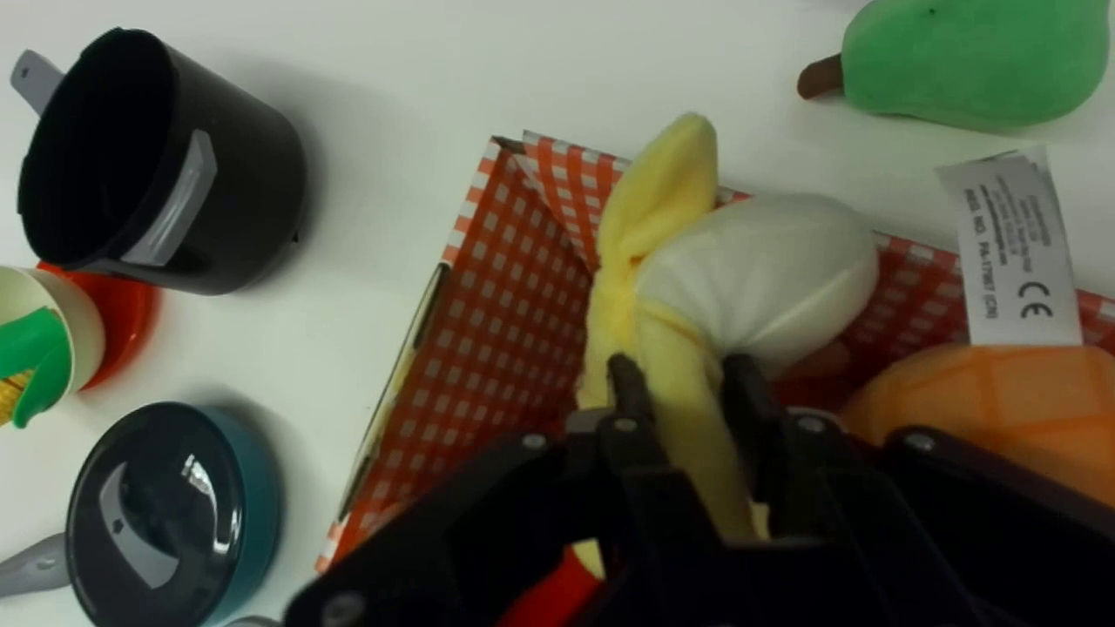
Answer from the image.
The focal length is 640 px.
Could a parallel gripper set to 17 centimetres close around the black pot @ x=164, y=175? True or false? true
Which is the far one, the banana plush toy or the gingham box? the gingham box
